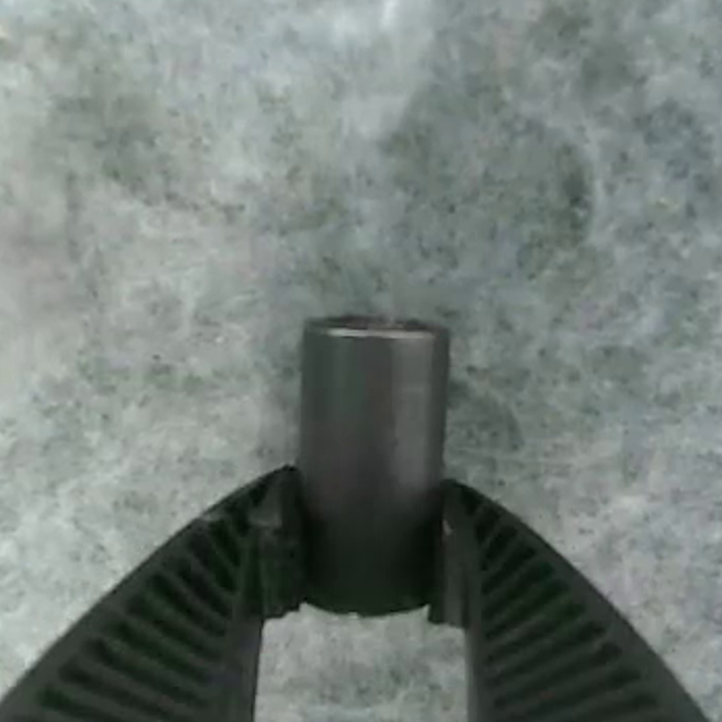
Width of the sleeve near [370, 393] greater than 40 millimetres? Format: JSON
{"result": false}
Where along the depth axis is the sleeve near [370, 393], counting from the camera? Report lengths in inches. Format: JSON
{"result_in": 4.5}
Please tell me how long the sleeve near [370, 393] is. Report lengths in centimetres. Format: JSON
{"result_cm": 3.7}
